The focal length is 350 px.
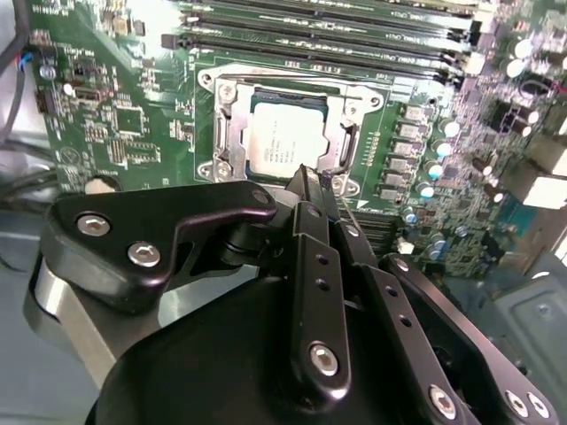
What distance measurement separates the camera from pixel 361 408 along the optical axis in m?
0.064

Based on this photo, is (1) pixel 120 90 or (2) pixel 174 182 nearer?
(1) pixel 120 90

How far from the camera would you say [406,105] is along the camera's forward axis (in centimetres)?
19.3

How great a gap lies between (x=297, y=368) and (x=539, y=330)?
18.2 centimetres

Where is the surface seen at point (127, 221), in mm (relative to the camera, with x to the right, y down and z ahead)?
(-35, 3, 78)

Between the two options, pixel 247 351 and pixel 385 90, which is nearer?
pixel 247 351

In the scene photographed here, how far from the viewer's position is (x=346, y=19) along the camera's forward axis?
0.173 meters

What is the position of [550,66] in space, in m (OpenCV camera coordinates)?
(0.141, -0.076, 0.183)

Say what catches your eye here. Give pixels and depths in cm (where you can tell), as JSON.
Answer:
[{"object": "cpu cover", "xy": [225, 133], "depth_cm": 20.2}, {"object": "thin wire lever", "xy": [354, 150]}]

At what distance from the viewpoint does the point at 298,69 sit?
18.6 centimetres

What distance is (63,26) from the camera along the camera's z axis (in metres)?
0.180

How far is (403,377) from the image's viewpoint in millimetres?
67

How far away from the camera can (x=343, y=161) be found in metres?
0.210

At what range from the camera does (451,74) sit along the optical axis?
17.7 centimetres

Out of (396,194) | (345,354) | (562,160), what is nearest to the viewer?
(345,354)

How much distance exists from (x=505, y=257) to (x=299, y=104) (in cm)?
16.1

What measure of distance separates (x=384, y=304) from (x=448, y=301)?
0.108 feet

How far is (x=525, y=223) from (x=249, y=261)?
0.202 m
